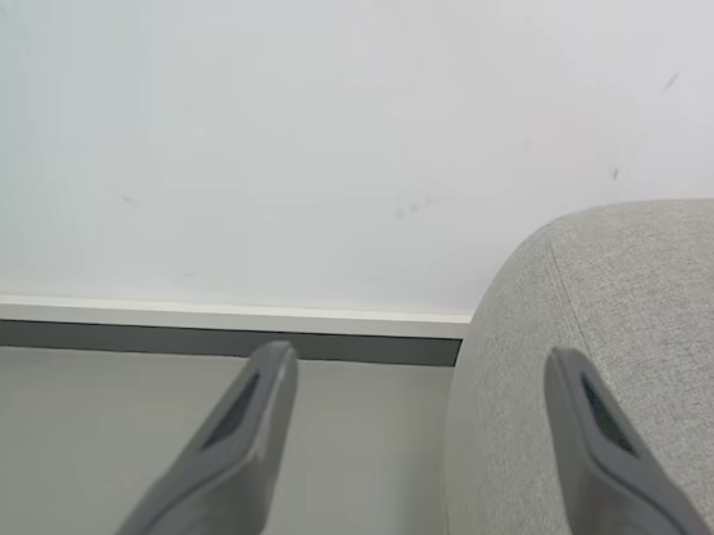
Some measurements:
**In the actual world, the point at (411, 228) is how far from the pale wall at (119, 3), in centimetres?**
about 32.2 centimeters

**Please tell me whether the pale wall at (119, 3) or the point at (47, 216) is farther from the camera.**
the point at (47, 216)

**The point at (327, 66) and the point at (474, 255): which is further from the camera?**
the point at (474, 255)

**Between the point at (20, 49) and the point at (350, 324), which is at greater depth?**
the point at (350, 324)

